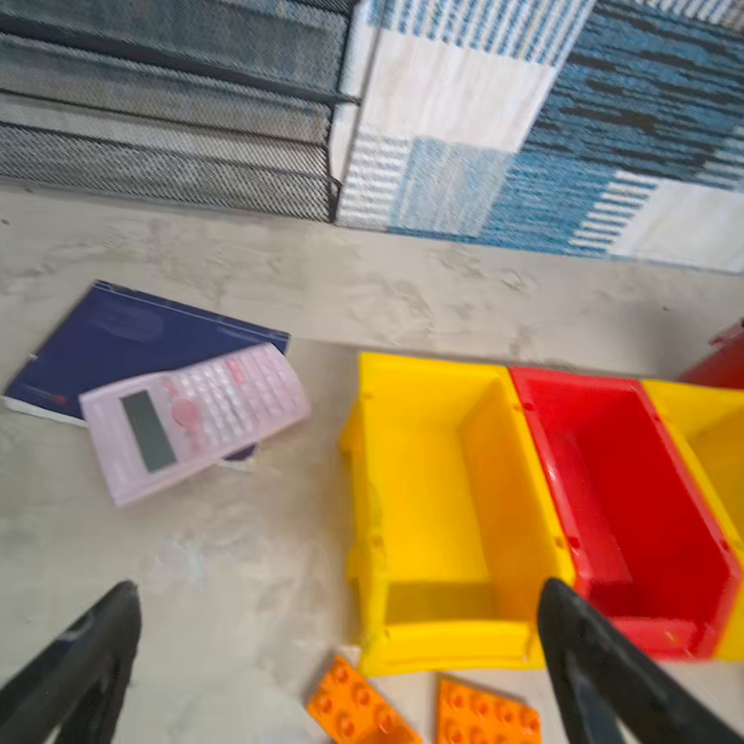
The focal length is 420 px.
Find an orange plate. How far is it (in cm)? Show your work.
Pixel: (479, 717)
Edges: (438, 710), (534, 710)
Size in the image = 534 − 438 = 96 px
Physical size ≈ 6.1 cm
Depth = focal length × physical size / size in the image = 420 × 6.1 / 96 = 26.7 cm
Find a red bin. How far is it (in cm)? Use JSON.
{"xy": [653, 556], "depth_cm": 31.1}
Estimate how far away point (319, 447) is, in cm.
34.1
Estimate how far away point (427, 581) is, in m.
0.29
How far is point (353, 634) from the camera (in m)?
0.27
